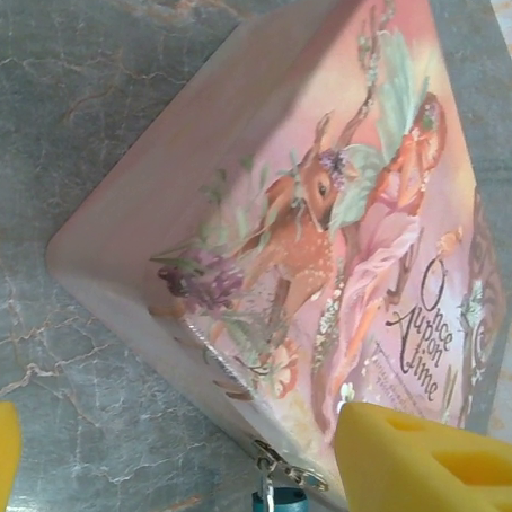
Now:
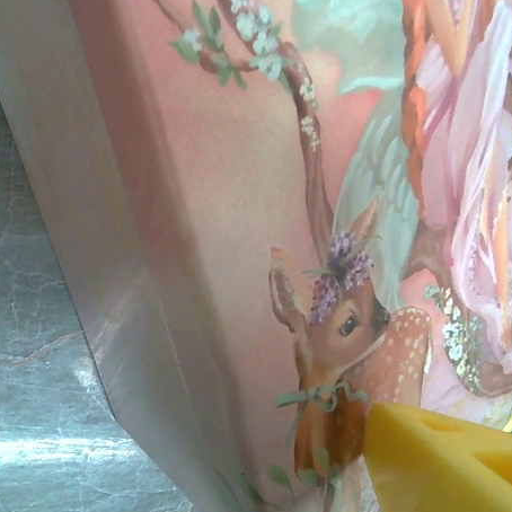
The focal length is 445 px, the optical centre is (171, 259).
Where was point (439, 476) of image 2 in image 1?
on the gripper
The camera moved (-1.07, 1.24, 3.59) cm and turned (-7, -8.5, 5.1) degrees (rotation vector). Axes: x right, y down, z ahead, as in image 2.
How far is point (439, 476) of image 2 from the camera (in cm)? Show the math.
In image 1: it moves with the camera, so can't triangulate
Estimated depth ≈ 6.9 cm
